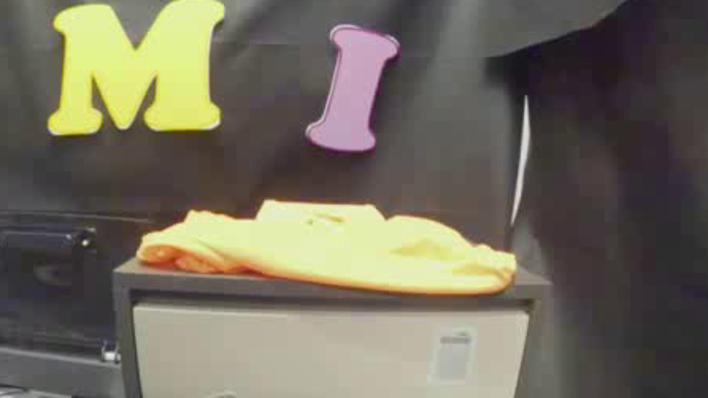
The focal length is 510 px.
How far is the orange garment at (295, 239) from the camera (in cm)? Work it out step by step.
True size ≈ 32.7 cm
Opposite edges: (170, 227), (514, 261)
Apparent size = √((514 - 170)² + (261 - 227)²) = 346 px
Distance from the camera = focal length × true size / apparent size = 510 × 32.7 / 346 = 48.2 cm
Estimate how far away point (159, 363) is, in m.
0.396
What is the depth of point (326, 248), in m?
0.459
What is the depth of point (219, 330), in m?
0.398
